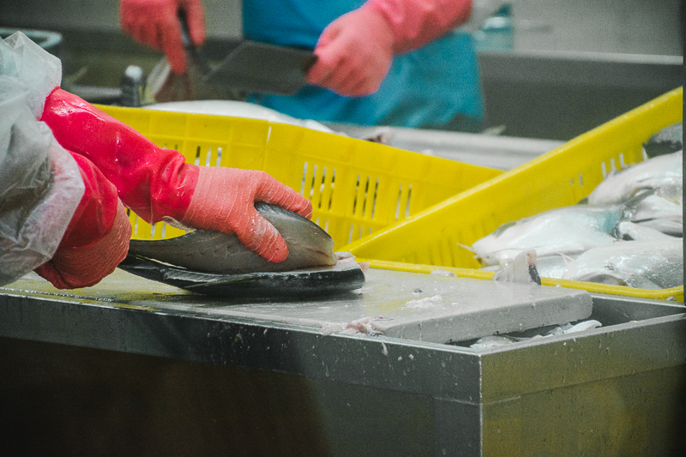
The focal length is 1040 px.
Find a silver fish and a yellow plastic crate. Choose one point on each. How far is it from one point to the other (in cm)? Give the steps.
Silver fish: pixel (238, 255), depth ≈ 108.7 cm
Yellow plastic crate: pixel (310, 167), depth ≈ 151.1 cm
Offset in the image plane ≈ 13.2 cm
Depth offset = 151.1 − 108.7 = 42.4 cm
Distance = √(offset in the image plane² + depth offset²) = √(13.2² + 42.4²) = 44.4 cm
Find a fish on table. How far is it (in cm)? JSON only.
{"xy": [246, 265], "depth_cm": 109.2}
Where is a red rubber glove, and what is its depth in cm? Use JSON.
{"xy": [172, 178], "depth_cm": 105.7}
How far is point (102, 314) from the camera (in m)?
1.059
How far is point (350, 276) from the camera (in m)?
1.121
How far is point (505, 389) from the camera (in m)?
0.903
